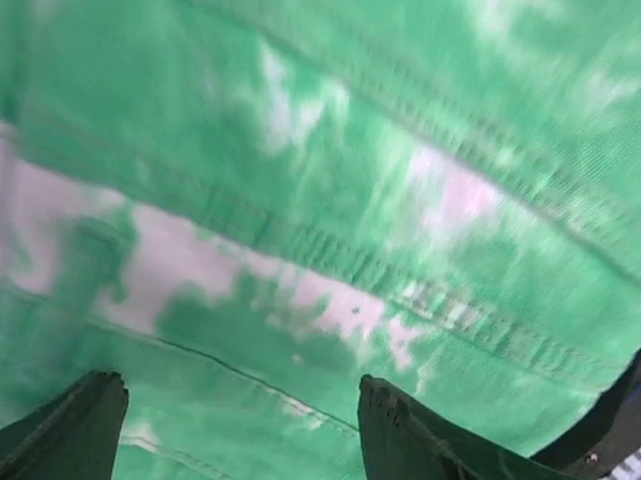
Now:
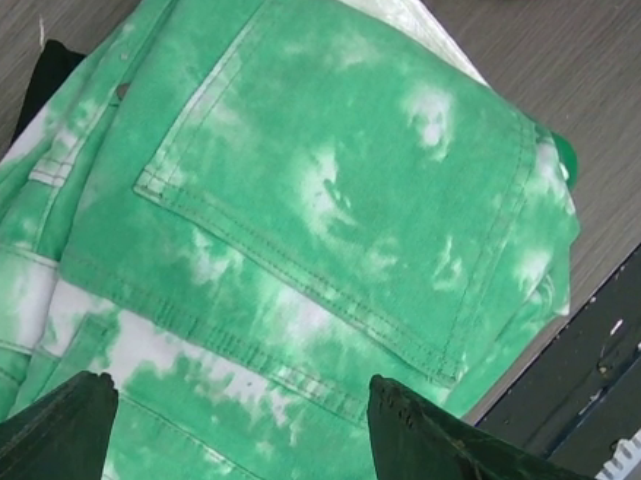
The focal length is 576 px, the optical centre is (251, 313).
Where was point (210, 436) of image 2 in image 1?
[292, 382]
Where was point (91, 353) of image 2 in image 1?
[93, 283]
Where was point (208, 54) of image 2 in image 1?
out of view
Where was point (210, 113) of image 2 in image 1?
out of view
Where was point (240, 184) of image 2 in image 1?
out of view
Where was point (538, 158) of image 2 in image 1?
out of view
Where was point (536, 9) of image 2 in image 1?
out of view
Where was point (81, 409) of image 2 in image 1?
on the gripper
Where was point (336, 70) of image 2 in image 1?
out of view
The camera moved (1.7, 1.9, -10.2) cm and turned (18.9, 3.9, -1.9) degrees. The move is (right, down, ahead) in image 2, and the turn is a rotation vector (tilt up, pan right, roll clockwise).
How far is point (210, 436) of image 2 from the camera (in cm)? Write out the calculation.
Same point in image 1: (292, 382)
Lens distortion: small
With the camera's turn undone = (292, 382) rotated by (-18.9, -3.9, 1.9) degrees = (249, 591)
Parallax in y = 591 − 436 = 155 px
Pixels from centre = 591 − 313 = 278 px
Depth = (focal length × move down − pixels from centre × move ahead) / parallax = (576 × 1.9 − 278 × (-10.2)) / 155 = (1094.4 − (-2835.6)) / 155 = 3930 / 155 = 25.4 cm
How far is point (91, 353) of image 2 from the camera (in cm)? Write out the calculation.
Same point in image 1: (93, 283)
Lens distortion: small
With the camera's turn undone = (93, 283) rotated by (-18.9, -3.9, 1.9) degrees = (41, 472)
Parallax in y = 472 − 353 = 119 px
Pixels from centre = 472 − 313 = 159 px
Depth = (focal length × move down − pixels from centre × move ahead) / parallax = (576 × 1.9 − 159 × (-10.2)) / 119 = (1094.4 − (-1621.8)) / 119 = 2716.2 / 119 = 22.8 cm
